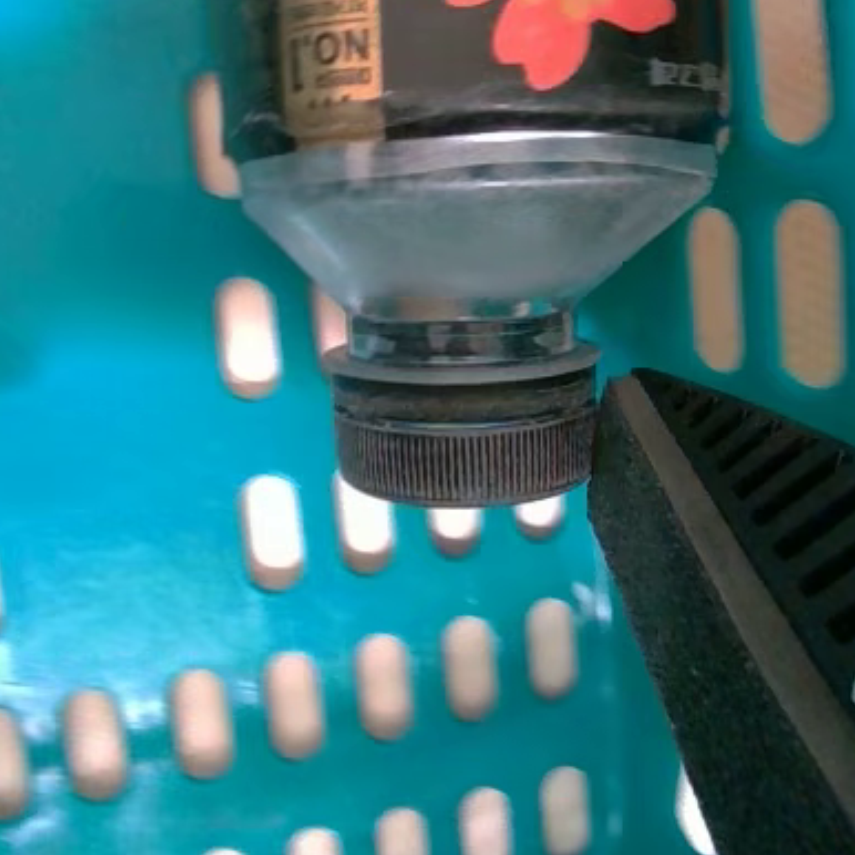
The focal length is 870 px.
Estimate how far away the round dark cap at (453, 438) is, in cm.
11.9
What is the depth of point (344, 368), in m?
0.12
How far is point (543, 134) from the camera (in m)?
0.09
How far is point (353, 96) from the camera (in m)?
0.10
